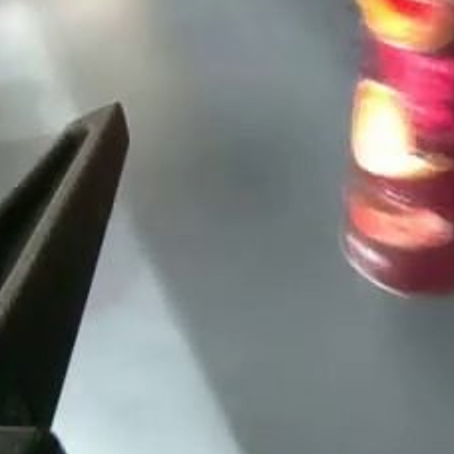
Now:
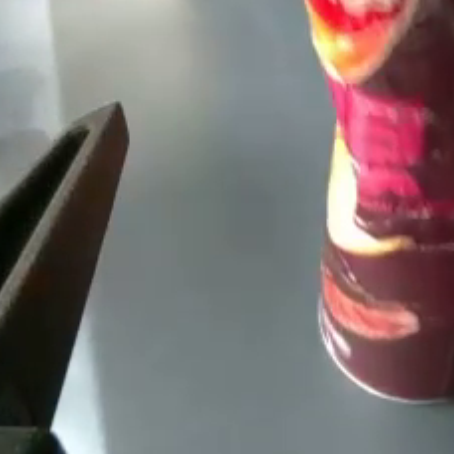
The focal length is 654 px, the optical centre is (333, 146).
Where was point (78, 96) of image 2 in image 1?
[84, 98]
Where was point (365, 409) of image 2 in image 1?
[392, 312]
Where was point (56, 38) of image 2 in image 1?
[49, 49]
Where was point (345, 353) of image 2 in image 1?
[375, 268]
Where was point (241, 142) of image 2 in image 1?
[241, 121]
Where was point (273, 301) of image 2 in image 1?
[300, 244]
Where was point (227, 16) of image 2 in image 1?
[201, 14]
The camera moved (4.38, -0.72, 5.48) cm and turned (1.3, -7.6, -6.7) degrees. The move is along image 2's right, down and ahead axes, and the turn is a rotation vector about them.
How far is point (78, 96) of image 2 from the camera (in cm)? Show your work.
Same point in image 1: (84, 98)
Lens distortion: small
Corrected for the turn = (84, 98) rotated by (-1.3, 7.6, 6.7) degrees = (185, 92)
Parallax in x = 185 - 78 = 107 px
Pixels from centre = 185 - 333 = -148 px
Depth = (focal length · move right - pixels from centre · move ahead) / parallax = (654 · 4.38 - (-148) · 5.48) / 107 = (2864.52 - (-811.04)) / 107 = 3675.56 / 107 = 34.4 cm
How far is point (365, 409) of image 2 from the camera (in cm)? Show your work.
Same point in image 1: (392, 312)
Lens distortion: small
Corrected for the turn = (392, 312) rotated by (-1.3, 7.6, 6.7) degrees = (460, 342)
Parallax in x = 460 - 365 = 95 px
Pixels from centre = 460 - 333 = 127 px
Depth = (focal length · move right - pixels from centre · move ahead) / parallax = (654 · 4.38 - 127 · 5.48) / 95 = (2864.52 - 695.96) / 95 = 2168.56 / 95 = 22.8 cm
